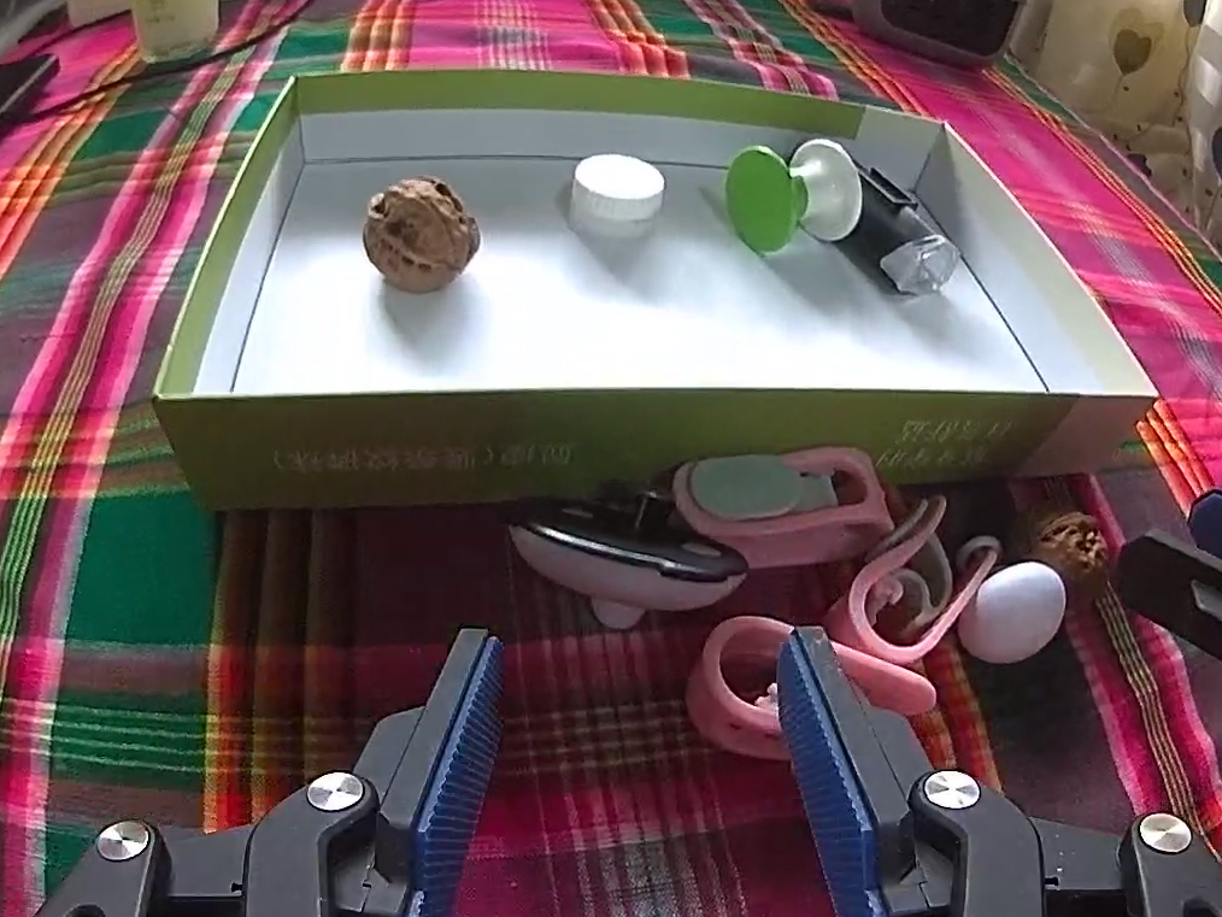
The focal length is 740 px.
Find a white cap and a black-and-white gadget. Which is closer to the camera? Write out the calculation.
White cap: pixel (617, 195), depth ~ 20.3 cm
Black-and-white gadget: pixel (627, 562), depth ~ 12.0 cm
Compare the depths: 12.0 < 20.3
Closer: black-and-white gadget
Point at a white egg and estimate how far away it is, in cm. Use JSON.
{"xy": [1011, 610], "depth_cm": 14.0}
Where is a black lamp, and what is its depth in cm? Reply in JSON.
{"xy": [894, 231], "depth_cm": 21.9}
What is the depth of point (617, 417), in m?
0.137
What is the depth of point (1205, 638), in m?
0.113
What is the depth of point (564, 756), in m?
0.128
